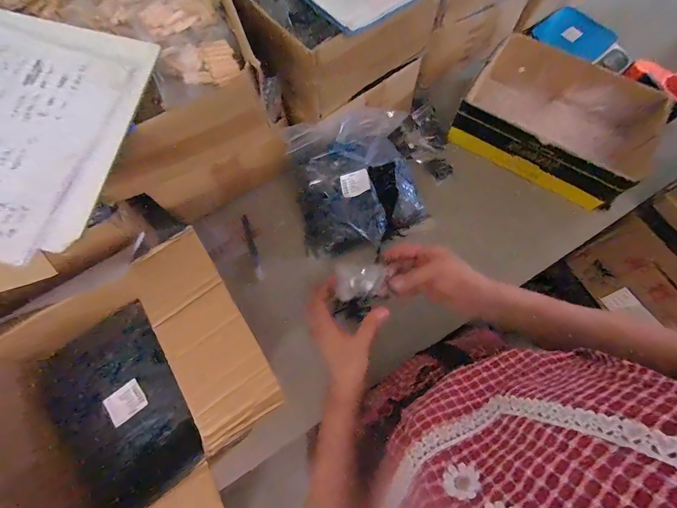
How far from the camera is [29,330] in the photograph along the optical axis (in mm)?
396

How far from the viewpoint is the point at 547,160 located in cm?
53.1

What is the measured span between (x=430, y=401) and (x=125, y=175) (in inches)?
19.80

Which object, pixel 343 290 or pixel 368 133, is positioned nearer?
pixel 343 290

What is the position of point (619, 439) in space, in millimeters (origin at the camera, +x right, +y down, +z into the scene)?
(163, 108, 178)

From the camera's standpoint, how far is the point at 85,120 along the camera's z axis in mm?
290

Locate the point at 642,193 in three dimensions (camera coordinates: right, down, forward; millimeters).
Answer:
(631, -125, 636)

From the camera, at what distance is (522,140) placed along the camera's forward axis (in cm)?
53.4

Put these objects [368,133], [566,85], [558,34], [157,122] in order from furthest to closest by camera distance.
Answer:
[558,34] > [566,85] > [368,133] > [157,122]

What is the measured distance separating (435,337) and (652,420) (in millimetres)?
225

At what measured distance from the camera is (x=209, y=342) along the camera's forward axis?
357 mm

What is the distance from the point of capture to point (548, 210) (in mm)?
610

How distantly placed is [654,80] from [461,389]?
799 millimetres

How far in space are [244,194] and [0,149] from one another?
0.296 meters

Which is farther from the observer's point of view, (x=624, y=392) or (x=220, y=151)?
(x=220, y=151)

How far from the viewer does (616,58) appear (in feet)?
2.304

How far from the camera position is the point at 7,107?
0.286 metres

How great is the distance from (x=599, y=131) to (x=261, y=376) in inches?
31.18

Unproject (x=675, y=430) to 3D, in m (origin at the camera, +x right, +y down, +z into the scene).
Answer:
(0.183, 0.096, 0.166)

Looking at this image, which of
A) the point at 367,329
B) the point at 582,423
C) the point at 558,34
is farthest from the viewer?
the point at 558,34

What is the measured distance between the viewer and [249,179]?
0.533m

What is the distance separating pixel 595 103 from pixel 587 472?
0.694 meters
